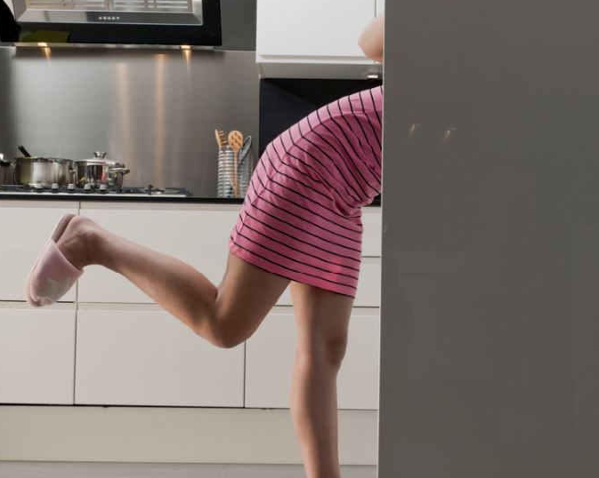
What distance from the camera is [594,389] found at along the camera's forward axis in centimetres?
123

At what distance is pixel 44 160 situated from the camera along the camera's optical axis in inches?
130

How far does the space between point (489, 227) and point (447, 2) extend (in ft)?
1.11

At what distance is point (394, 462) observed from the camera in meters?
1.23

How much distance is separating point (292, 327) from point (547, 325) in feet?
5.30

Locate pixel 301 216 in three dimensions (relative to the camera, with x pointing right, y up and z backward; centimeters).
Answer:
(0, 4, -161)

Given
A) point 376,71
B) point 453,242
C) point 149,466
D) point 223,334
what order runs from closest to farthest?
1. point 453,242
2. point 223,334
3. point 149,466
4. point 376,71

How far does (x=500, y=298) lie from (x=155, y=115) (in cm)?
261

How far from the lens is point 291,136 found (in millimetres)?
1645

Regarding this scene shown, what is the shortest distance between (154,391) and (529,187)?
184 cm

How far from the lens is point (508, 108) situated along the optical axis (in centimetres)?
124

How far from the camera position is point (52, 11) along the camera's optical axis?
3.48m

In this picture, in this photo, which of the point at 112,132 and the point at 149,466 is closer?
the point at 149,466

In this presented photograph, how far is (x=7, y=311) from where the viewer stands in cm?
279

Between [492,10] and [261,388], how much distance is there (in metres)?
1.79

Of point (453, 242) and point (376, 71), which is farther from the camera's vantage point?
point (376, 71)

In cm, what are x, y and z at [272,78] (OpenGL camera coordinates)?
(-11, 67, -354)

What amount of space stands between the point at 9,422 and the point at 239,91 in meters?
1.64

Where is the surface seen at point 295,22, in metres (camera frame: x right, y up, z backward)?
(-0.01, 0.82, -3.21)

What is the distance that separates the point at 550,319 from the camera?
48.3 inches

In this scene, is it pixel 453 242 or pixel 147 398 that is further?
pixel 147 398

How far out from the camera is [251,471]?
104 inches

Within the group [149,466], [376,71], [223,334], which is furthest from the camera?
[376,71]
